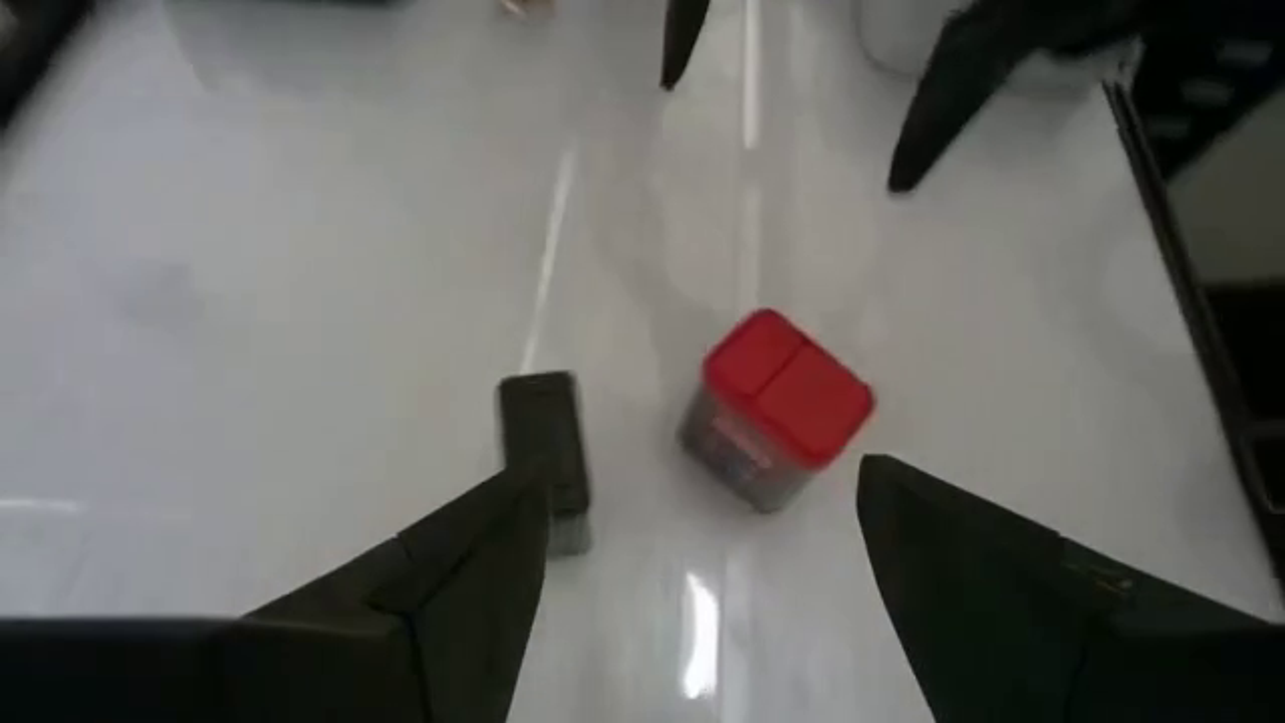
Estimate depth: the red-lidded paprika tin. (Unit: inches) No need to be exact.
Answer: 10in
With the gripper opened to 1in, will the red-lidded paprika tin fit between the fingers? Yes or no?
Answer: no
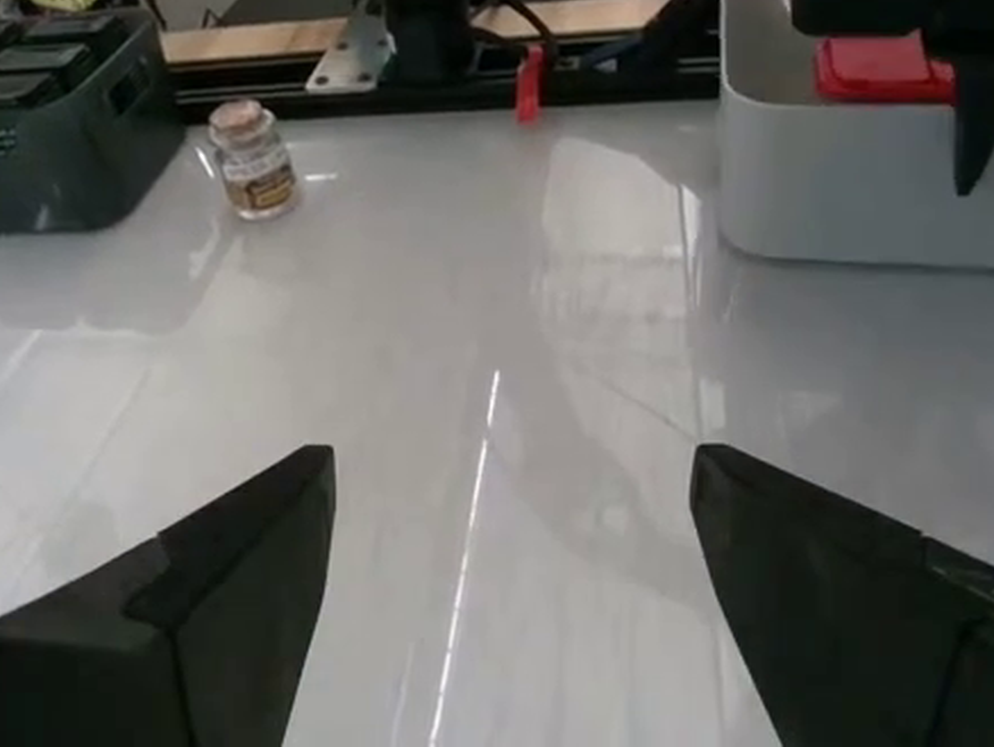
Estimate depth: the round tan-lidded spice jar. (Unit: inches) No need to be exact.
Answer: 16in
With the gripper opened to 3.6in, will the round tan-lidded spice jar fit between the fingers? Yes or no?
Answer: yes
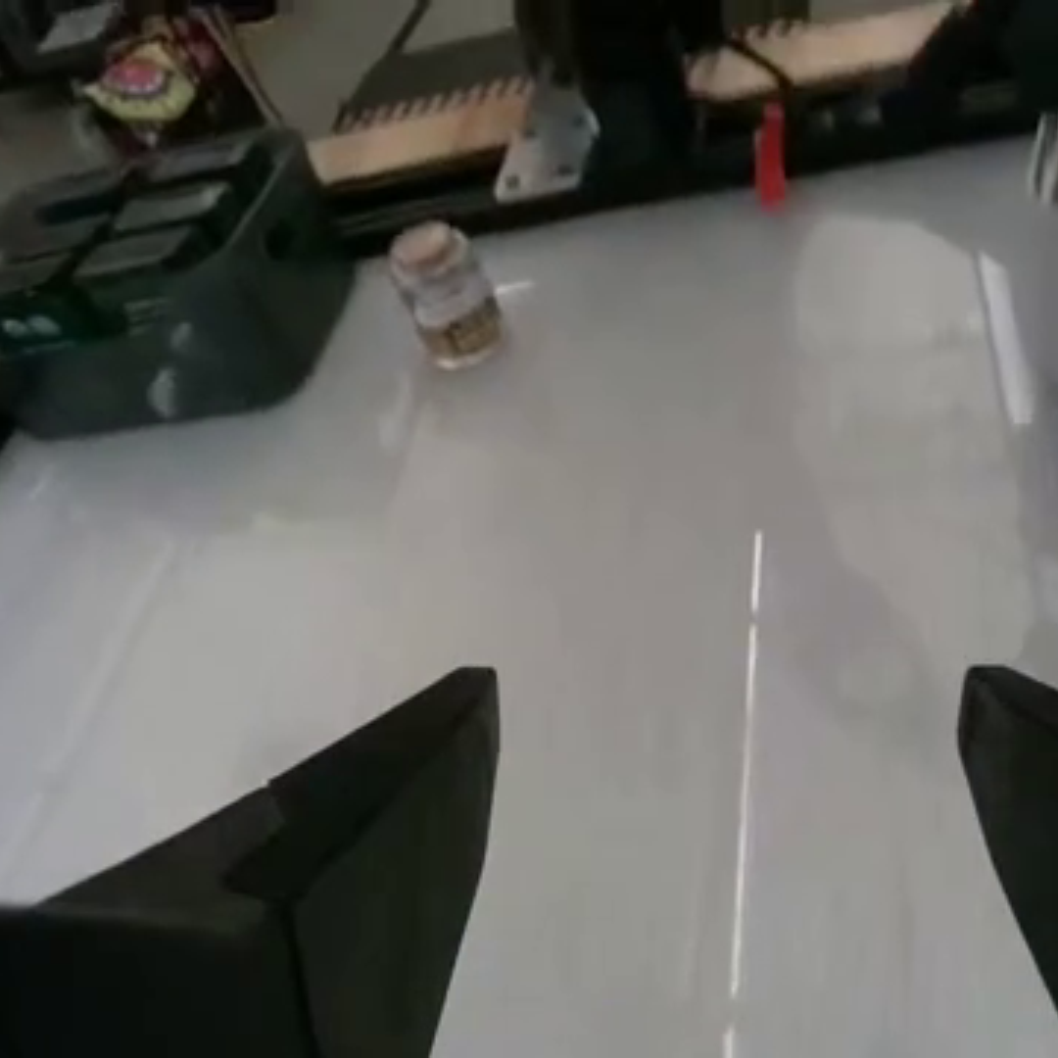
Estimate depth: the round tan-lidded spice jar. (Unit: inches) No need to be exact.
Answer: 17in
